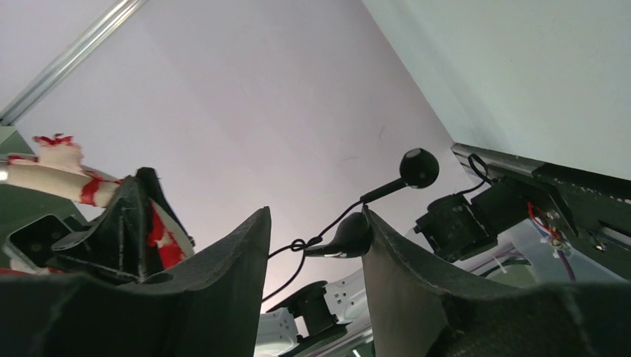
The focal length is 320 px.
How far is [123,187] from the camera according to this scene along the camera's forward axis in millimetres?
231

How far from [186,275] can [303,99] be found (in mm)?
733

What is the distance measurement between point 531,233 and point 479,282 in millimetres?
596

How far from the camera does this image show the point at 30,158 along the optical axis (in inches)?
8.42

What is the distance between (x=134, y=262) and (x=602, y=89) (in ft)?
1.155

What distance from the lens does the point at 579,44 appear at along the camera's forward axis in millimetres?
199

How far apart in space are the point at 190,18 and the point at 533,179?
0.790 metres

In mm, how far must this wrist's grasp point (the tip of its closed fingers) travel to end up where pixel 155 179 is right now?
153

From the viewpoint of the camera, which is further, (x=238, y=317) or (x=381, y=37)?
(x=381, y=37)

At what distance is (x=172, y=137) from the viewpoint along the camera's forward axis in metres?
0.825

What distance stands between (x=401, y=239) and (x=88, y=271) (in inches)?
10.56

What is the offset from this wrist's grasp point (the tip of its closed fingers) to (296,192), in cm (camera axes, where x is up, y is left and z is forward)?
(-1.8, 5.3, 66.4)

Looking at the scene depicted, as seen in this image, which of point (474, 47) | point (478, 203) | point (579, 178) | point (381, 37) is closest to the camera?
point (579, 178)

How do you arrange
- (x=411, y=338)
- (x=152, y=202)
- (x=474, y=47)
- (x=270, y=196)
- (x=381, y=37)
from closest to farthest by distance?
(x=411, y=338)
(x=152, y=202)
(x=474, y=47)
(x=381, y=37)
(x=270, y=196)

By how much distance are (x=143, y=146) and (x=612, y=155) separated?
0.909 meters

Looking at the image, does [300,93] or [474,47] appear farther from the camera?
[300,93]

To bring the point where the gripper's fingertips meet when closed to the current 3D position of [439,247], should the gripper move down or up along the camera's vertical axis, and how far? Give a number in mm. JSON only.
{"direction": "down", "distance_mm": 80}

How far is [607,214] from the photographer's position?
0.949 ft

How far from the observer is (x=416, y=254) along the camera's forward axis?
0.299 ft

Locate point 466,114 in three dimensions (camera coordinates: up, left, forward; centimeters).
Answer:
(9.9, -23.0, 49.5)

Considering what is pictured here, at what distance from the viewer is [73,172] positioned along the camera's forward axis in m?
0.225

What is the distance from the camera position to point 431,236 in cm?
45.8

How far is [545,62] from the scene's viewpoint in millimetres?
240

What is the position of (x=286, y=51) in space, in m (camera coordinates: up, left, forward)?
(0.302, 0.077, 0.761)

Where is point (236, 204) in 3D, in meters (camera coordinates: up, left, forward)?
(-0.067, 0.214, 0.836)

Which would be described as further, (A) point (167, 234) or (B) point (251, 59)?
(B) point (251, 59)

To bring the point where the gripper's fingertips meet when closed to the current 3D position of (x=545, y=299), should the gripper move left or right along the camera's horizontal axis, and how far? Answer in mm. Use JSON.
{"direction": "right", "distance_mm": 26}
